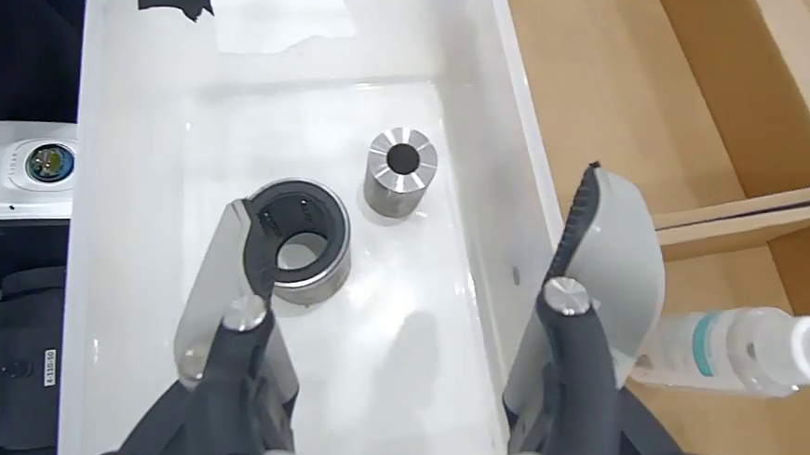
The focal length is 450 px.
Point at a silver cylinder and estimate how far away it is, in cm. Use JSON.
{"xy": [403, 160], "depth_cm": 24.4}
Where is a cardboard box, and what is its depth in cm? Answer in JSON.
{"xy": [701, 37], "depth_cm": 34.0}
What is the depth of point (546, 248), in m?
0.191
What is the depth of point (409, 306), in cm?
26.4
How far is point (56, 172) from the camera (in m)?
0.470
